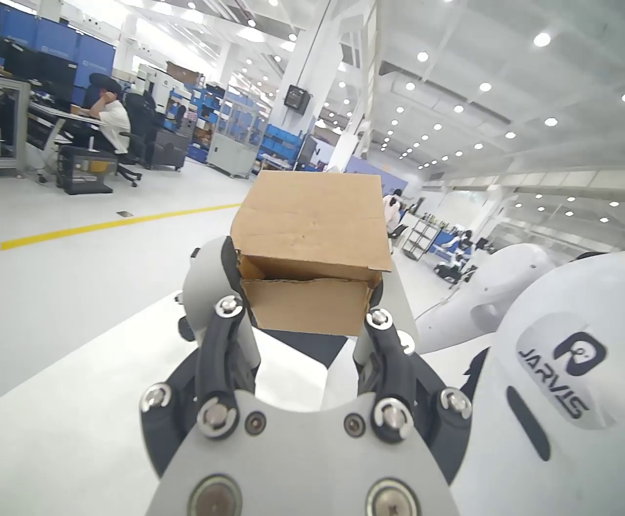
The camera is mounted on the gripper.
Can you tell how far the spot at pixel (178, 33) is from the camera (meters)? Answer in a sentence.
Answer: Along the camera's viewing axis, the spot at pixel (178, 33) is 5.81 metres out.
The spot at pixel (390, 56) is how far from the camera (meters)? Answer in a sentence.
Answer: Along the camera's viewing axis, the spot at pixel (390, 56) is 6.22 metres out.
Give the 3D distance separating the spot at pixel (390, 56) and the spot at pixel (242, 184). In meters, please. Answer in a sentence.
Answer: The estimated distance from the spot at pixel (242, 184) to the spot at pixel (390, 56) is 5.51 metres.
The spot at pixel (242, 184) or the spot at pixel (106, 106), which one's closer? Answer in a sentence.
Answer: Checking the spot at pixel (106, 106) against the spot at pixel (242, 184), the one with less depth is the spot at pixel (106, 106).
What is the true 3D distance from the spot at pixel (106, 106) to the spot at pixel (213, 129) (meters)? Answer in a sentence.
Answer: The vector from the spot at pixel (106, 106) to the spot at pixel (213, 129) has a length of 3.99 metres.
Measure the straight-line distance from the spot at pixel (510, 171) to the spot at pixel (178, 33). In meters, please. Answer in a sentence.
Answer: Measured in 3D, the distance from the spot at pixel (510, 171) to the spot at pixel (178, 33) is 10.39 metres.
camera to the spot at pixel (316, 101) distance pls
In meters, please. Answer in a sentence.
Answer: The camera is separated from the spot at pixel (316, 101) by 6.52 metres.
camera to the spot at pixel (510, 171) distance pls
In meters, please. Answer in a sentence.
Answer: The spot at pixel (510, 171) is at a depth of 6.85 metres.
